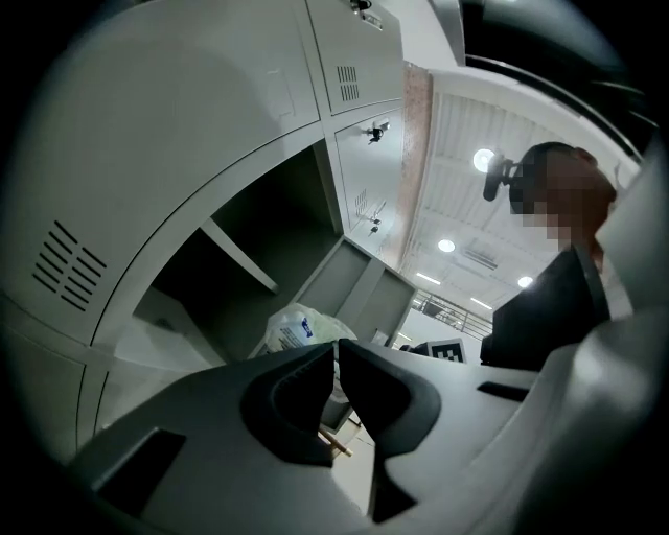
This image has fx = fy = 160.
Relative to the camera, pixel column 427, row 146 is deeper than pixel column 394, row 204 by 2.08 m.
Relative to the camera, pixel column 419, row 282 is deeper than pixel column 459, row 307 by 1.05 m.
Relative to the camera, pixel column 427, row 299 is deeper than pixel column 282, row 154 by 4.83 m.
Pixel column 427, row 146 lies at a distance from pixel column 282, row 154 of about 4.30 m.
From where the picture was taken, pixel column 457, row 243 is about 4.23 m away.
